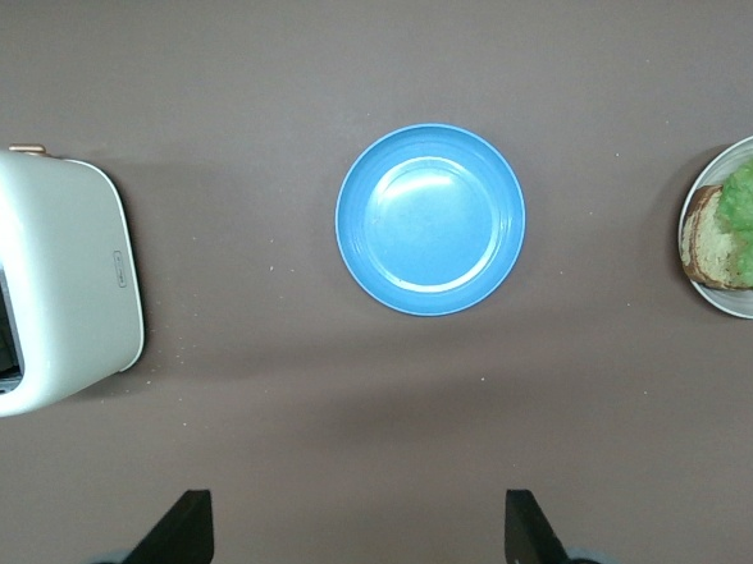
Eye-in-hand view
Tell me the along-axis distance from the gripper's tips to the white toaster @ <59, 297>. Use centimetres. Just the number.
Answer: 25.5
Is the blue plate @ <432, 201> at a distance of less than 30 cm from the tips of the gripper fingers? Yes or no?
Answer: No
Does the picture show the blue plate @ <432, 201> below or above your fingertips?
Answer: Above
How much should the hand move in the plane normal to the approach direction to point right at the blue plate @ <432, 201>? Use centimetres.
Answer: right: 5.2 and up: 14.8
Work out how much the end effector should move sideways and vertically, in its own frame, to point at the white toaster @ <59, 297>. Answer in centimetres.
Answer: left: 27.0 and up: 5.3
